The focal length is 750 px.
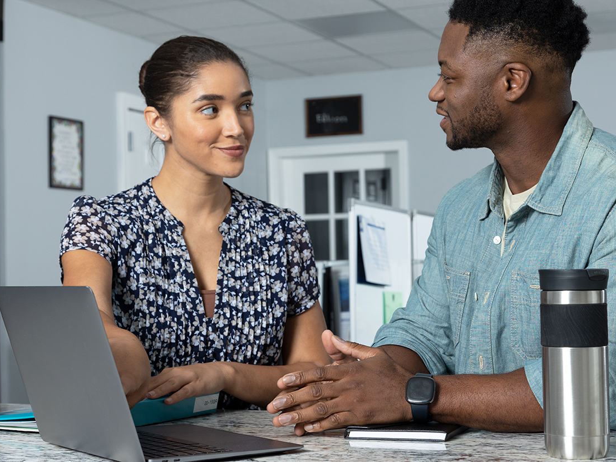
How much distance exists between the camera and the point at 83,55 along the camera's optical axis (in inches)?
177

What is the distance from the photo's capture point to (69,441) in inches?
41.1

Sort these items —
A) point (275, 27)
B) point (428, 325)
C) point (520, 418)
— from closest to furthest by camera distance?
point (520, 418)
point (428, 325)
point (275, 27)

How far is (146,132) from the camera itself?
4.89 meters

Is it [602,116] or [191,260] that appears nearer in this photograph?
[191,260]

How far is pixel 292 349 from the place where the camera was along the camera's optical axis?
5.50ft

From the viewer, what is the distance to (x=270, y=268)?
5.32ft

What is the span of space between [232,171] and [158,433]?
606 millimetres

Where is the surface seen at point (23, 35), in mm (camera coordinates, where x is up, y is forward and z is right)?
(1060, 4091, -1547)

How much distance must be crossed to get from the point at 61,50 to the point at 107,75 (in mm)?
395

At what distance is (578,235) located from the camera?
1.18 metres

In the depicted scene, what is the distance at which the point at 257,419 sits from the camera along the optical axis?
125 centimetres

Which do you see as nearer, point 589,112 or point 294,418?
point 294,418

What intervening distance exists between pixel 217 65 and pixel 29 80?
2913mm

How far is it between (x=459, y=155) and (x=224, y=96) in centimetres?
447

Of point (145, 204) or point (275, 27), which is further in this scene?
point (275, 27)

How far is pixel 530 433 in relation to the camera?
42.1 inches

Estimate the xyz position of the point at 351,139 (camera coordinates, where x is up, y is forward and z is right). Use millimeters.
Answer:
(761, 6239, 368)

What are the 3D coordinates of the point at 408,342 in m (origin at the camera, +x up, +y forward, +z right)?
(-0.21, 1.39, 0.19)

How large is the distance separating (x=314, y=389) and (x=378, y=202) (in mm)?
5253

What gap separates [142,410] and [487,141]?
2.50ft

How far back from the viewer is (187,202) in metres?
1.61

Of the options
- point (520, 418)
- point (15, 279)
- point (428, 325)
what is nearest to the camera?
point (520, 418)
